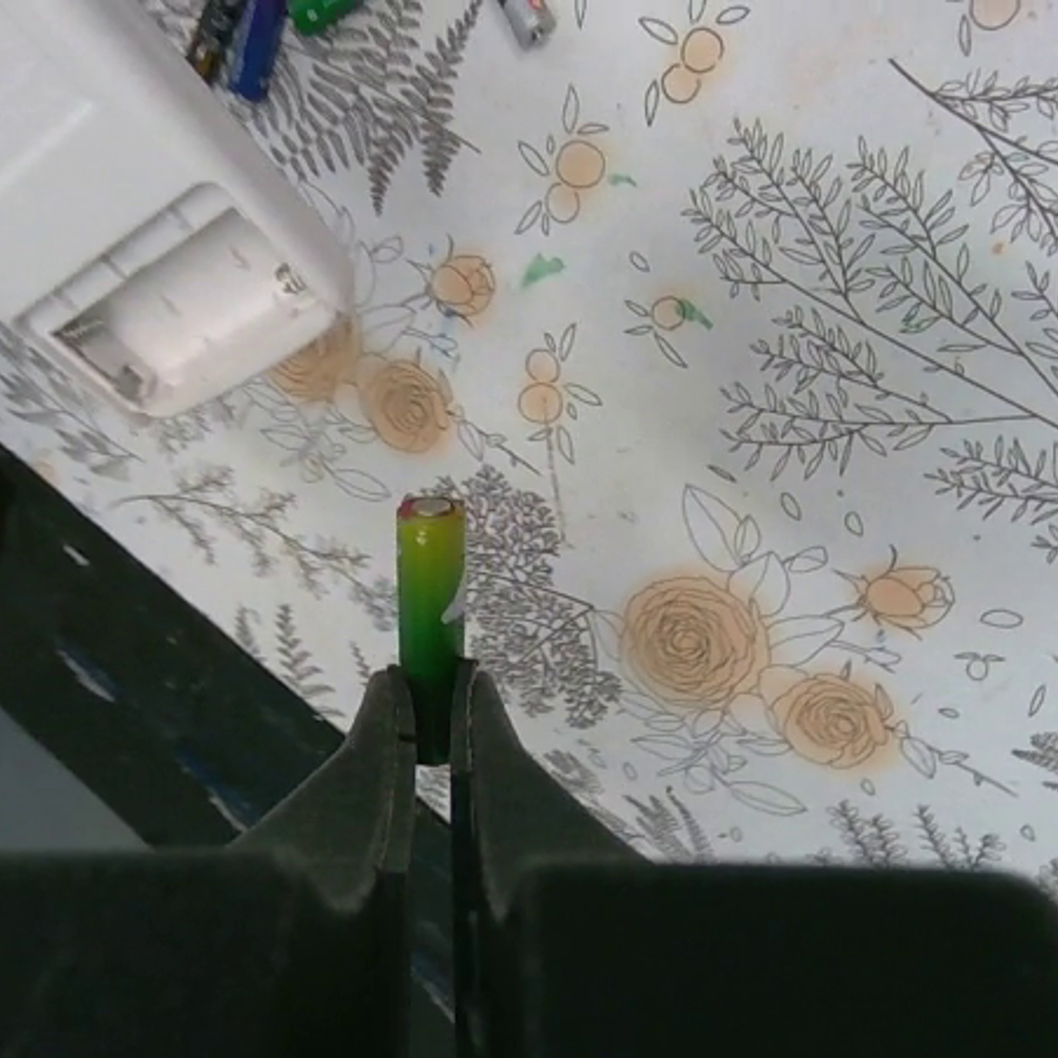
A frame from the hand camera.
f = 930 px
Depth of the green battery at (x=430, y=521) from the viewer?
I'd say 12.8 centimeters.
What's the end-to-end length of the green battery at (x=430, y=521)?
Best guess, 3.9 centimeters.
